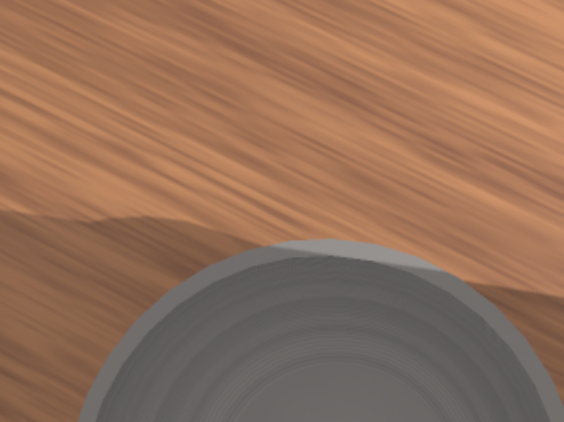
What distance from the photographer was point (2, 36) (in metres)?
0.24

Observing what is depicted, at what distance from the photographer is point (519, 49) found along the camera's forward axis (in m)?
0.22

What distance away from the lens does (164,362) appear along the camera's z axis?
200mm

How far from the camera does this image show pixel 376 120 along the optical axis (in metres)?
0.22

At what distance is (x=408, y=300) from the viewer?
19.7cm

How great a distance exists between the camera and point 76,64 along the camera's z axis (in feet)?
0.77

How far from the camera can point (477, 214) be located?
0.22 m

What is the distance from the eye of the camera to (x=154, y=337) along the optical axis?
0.19 meters

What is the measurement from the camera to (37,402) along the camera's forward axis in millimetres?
224
